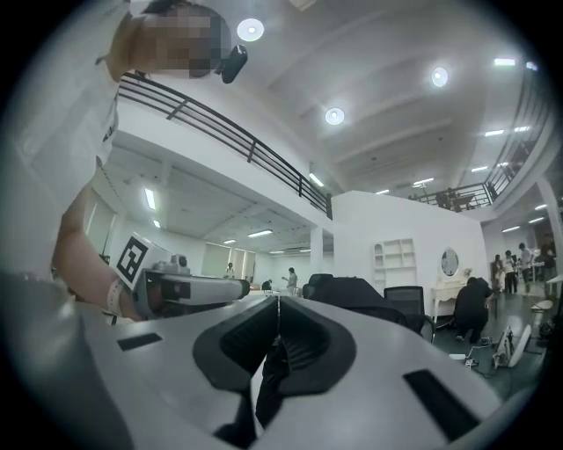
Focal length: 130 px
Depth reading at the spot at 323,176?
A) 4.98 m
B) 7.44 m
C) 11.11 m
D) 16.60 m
A) 4.98 m
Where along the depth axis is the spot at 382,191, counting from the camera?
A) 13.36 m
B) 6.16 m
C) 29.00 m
B) 6.16 m
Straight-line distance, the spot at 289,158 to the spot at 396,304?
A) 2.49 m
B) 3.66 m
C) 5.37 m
B) 3.66 m
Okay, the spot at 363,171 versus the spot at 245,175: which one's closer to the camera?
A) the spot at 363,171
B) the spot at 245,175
B) the spot at 245,175
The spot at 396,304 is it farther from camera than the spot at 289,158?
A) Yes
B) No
B) No
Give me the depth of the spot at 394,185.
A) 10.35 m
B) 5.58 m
B) 5.58 m
